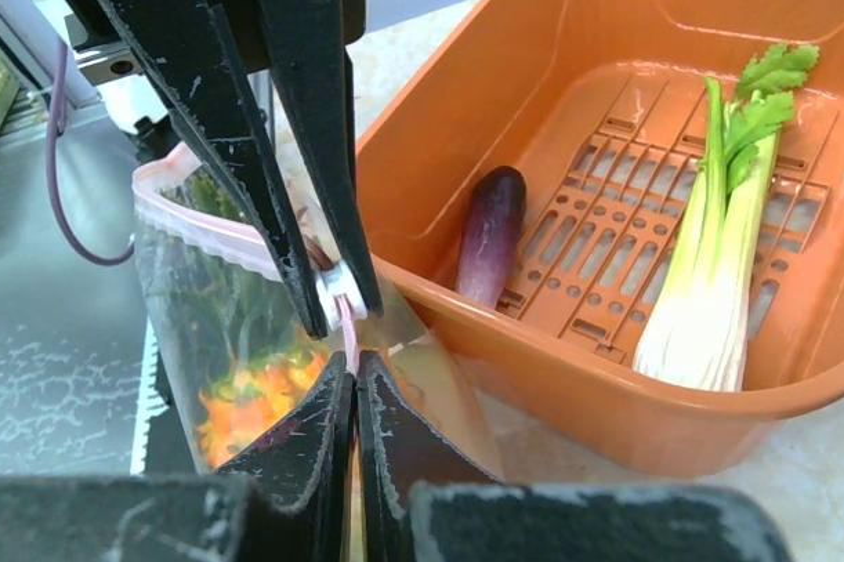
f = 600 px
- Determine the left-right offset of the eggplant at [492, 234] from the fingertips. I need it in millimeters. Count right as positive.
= +92
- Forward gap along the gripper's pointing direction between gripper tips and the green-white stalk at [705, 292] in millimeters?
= 149
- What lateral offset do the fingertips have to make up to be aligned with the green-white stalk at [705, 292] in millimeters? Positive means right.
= +208
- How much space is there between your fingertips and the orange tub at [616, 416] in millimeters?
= 188
